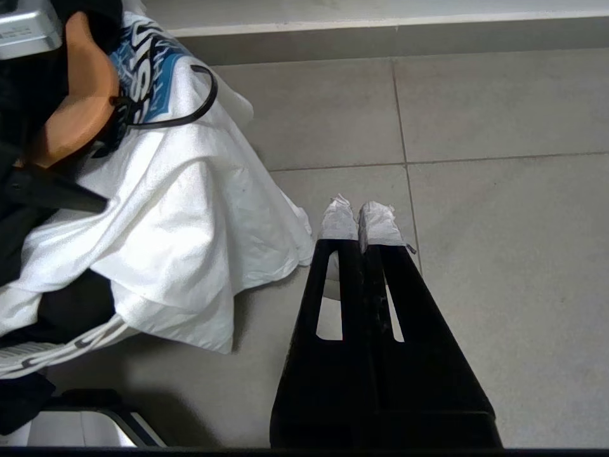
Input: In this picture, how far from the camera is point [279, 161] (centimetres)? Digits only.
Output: 73.4
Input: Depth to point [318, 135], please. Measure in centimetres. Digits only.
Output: 74.3
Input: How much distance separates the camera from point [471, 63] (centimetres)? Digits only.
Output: 76.4
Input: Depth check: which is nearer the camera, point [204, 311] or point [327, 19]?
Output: point [204, 311]
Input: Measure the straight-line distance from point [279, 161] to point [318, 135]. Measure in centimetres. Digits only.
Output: 8.5
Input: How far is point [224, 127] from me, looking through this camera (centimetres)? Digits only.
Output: 32.2
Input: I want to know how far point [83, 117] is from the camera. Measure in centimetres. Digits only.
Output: 32.5
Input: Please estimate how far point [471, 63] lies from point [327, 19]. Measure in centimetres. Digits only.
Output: 28.9
